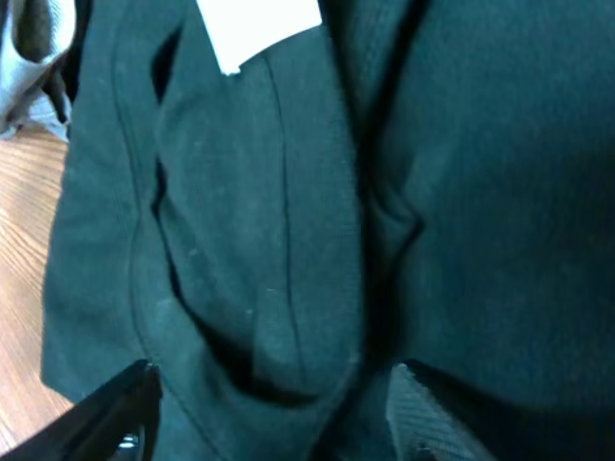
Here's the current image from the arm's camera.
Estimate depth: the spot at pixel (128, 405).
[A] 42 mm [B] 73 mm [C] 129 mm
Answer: B
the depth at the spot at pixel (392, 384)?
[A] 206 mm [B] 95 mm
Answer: B
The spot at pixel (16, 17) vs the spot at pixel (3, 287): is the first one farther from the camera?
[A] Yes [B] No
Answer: B
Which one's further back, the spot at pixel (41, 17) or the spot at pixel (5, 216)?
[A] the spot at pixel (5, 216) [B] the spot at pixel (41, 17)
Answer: A
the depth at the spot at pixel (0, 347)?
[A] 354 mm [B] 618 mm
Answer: A
